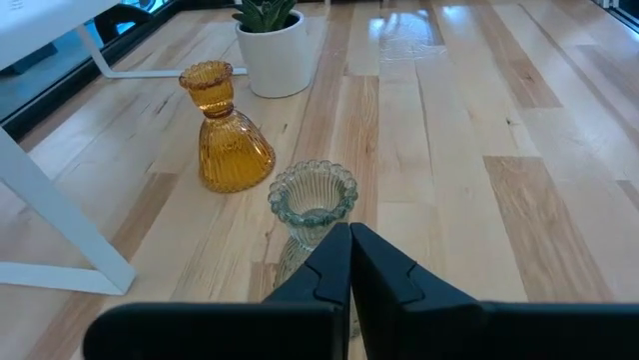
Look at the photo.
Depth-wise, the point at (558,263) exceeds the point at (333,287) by 14.3 centimeters.
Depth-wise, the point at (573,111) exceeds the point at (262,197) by 4.4 centimeters.
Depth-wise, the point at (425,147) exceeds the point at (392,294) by 23.7 centimeters.
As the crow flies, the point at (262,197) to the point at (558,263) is 21.7 centimeters.
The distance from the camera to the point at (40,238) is 26.2 centimeters.
